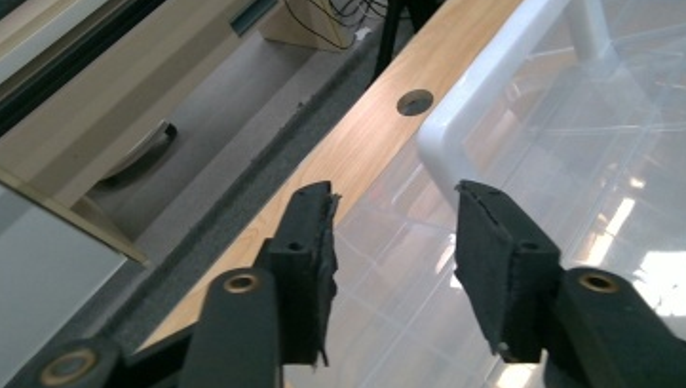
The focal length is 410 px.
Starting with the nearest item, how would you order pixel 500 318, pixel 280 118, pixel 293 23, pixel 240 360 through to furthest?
1. pixel 240 360
2. pixel 500 318
3. pixel 280 118
4. pixel 293 23

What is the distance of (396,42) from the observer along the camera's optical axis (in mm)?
1605

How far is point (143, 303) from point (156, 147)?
785 millimetres

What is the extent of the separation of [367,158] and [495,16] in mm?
288

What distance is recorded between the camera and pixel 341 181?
1.650ft

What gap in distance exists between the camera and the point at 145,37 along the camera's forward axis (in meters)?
1.22

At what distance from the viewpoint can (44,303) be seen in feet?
4.15

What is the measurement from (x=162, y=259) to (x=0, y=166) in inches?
20.66

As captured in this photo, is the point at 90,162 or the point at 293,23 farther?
the point at 293,23

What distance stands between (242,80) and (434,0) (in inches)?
36.34

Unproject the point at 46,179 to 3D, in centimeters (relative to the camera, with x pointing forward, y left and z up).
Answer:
(117.6, 84.0, 4.1)

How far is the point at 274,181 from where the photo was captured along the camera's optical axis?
1.43 meters

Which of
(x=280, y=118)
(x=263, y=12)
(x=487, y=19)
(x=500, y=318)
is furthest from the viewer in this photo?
(x=280, y=118)

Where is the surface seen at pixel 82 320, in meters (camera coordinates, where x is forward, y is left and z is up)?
(1.352, 0.846, -0.411)

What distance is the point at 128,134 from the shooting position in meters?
1.28

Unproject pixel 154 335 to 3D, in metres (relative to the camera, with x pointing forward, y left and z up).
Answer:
(0.478, 0.216, -0.163)

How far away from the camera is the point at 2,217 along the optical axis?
111.4 centimetres

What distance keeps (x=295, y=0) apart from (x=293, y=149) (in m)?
0.60

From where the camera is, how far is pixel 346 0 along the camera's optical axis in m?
1.78

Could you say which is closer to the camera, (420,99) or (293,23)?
(420,99)

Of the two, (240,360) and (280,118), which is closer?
(240,360)

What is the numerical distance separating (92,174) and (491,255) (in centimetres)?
141.3

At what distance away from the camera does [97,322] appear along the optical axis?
53.78 inches
